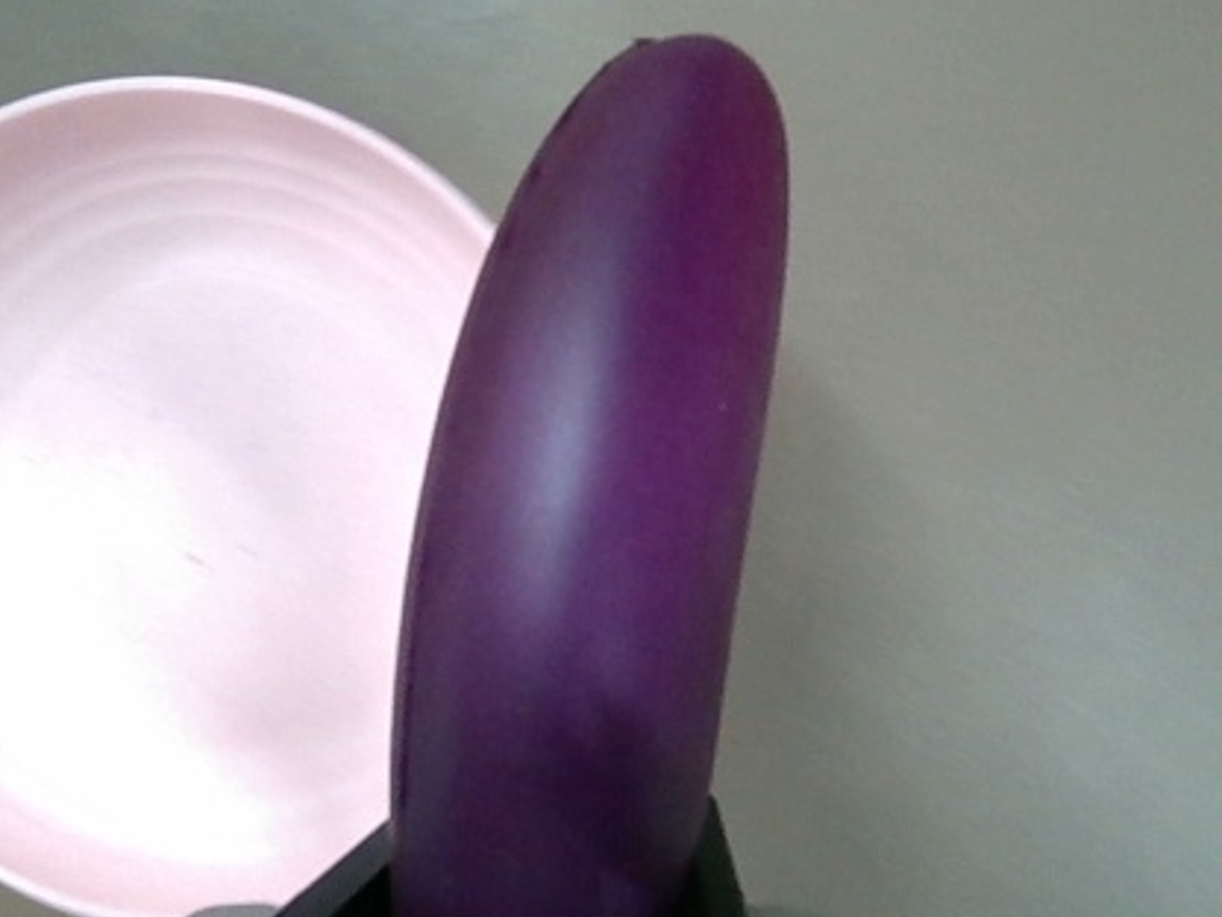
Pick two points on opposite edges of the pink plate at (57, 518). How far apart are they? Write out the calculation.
Actual size ≈ 19.4 cm
Edges: (22, 891), (170, 81)
Size in the image = √((170 − 22)² + (891 − 81)²) = 823 px
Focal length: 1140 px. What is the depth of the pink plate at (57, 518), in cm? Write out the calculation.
Distance from the camera = focal length × actual size / size in the image = 1140 × 19.4 / 823 = 26.9 cm
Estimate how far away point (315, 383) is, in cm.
27.7
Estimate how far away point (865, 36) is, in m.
0.268
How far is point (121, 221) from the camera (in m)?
0.269
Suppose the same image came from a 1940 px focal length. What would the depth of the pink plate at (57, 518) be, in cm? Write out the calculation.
Distance from the camera = focal length × actual size / size in the image = 1940 × 19.4 / 823 = 45.7 cm
